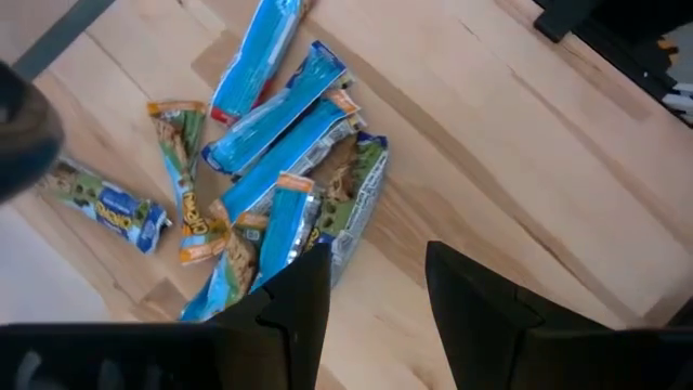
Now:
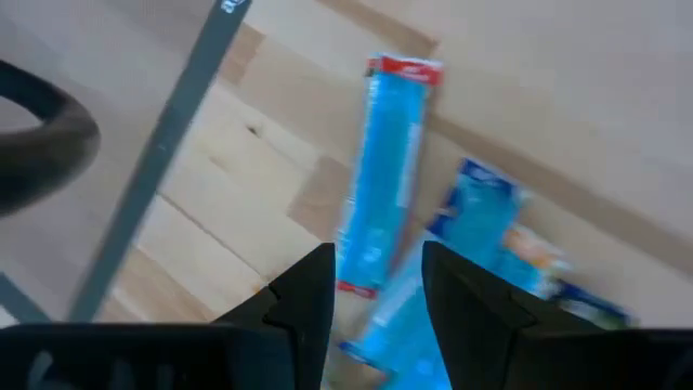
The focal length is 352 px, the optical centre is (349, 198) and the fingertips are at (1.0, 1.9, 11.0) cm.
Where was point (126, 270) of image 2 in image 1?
[37, 86]
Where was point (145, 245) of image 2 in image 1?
[58, 69]
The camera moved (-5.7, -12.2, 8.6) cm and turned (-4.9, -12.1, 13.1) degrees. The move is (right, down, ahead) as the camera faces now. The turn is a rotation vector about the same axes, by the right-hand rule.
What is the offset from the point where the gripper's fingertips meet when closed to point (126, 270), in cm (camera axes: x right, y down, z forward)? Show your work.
Same point in image 1: (37, 86)
Lens distortion: small
Without the rotation = (37, 86) rotated by (4.9, 12.1, -13.1) degrees = (128, 129)
Parallax in y = 129 - 270 = -141 px
Pixels from centre = 129 - 198 = -69 px
Depth = (focal length · move down - pixels from centre · move ahead) / parallax = (352 · (-12.2) - (-69) · 8.6) / (-141) = (-4294.4 - (-593.4)) / (-141) = -3701 / (-141) = 26.2 cm
Right of the camera ≈ -16.8 cm
Down from the camera ≈ 5.4 cm
Offset = (right, down, depth) - fingertips = (-16.8, 5.4, 26.2) - (1.0, 1.9, 11.0) = (-17.8, 3.5, 15.2) cm
If I closed now, would that point be between the fingertips? no
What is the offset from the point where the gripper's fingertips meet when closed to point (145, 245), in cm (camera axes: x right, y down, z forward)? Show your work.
Same point in image 1: (58, 69)
Lens distortion: small
Without the rotation = (58, 69) rotated by (4.9, 12.1, -13.1) degrees = (139, 109)
Parallax in y = 109 - 245 = -136 px
Pixels from centre = 109 - 198 = -89 px
Depth = (focal length · move down - pixels from centre · move ahead) / parallax = (352 · (-12.2) - (-89) · 8.6) / (-136) = (-4294.4 - (-765.4)) / (-136) = -3529 / (-136) = 25.9 cm
Right of the camera = (x - centre x) · depth / focal length = (145 - 349) · 25.9 / 352 = -15.0 cm
Down from the camera = (y - centre y) · depth / focal length = (245 - 198) · 25.9 / 352 = 3.5 cm
Offset = (right, down, depth) - fingertips = (-15.0, 3.5, 25.9) - (1.0, 1.9, 11.0) = (-16.0, 1.6, 14.9) cm
If I closed now, would that point be between the fingertips? no
